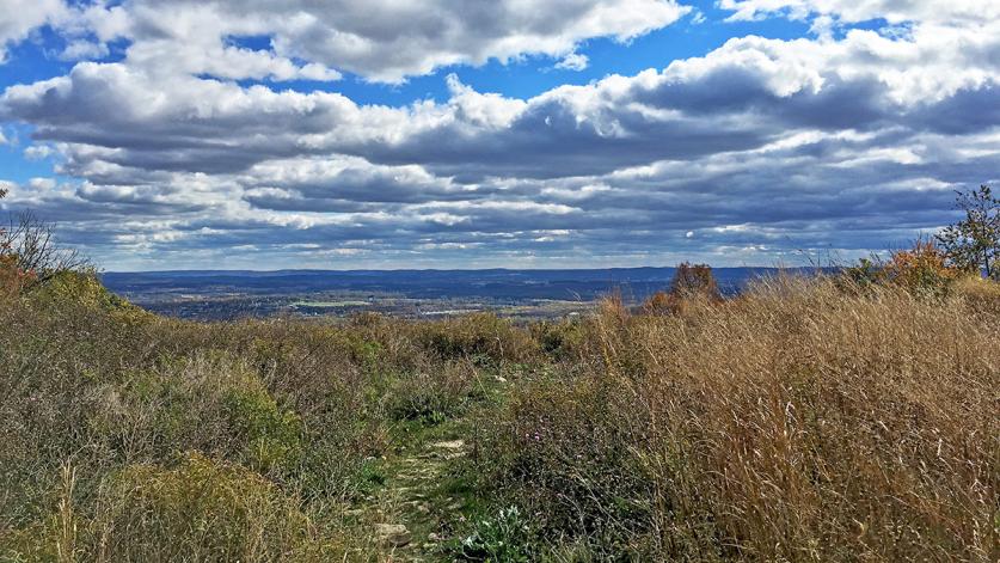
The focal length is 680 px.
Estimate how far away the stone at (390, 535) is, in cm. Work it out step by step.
Endpoints: (374, 534), (411, 535)
Physical size ~ 28.0 cm
Size in the image = sqrt((411 - 374)**2 + (535 - 534)**2) = 37 px
Depth = focal length * physical size / size in the image = 680 * 28.0 / 37 = 514.6 cm
